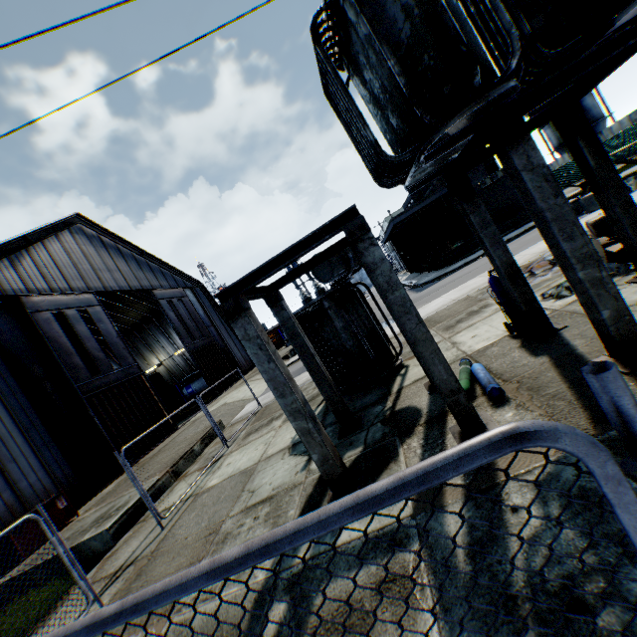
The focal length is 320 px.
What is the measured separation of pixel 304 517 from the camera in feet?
3.13

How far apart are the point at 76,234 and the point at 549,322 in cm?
2740

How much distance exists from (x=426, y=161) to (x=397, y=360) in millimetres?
5545

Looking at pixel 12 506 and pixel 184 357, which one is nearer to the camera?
pixel 12 506

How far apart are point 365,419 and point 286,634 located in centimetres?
422

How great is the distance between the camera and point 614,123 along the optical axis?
111 ft

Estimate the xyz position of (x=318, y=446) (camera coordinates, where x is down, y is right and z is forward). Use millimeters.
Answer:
(1937, 8, 4824)

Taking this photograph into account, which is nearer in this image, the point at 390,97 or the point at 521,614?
the point at 521,614

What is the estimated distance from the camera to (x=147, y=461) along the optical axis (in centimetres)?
1547

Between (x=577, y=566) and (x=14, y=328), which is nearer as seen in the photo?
(x=577, y=566)

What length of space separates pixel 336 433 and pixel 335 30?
25.1ft

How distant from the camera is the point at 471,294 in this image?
42.0ft

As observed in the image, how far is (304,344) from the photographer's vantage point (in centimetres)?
688

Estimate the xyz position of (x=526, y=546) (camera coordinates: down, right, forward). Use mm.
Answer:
(1978, 1797, 2758)

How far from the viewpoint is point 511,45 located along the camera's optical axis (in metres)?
3.72

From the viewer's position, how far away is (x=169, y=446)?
16031 mm

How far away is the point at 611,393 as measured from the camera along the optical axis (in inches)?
30.0

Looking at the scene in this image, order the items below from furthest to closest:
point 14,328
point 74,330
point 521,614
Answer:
1. point 74,330
2. point 14,328
3. point 521,614

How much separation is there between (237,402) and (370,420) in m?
14.4

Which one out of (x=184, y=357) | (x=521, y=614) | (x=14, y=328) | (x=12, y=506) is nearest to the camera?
(x=521, y=614)

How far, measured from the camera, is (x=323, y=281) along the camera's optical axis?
27.0 feet

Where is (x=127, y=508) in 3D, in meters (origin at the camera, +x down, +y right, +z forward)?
(5.54, -5.57, 9.31)

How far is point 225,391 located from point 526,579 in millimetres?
27315
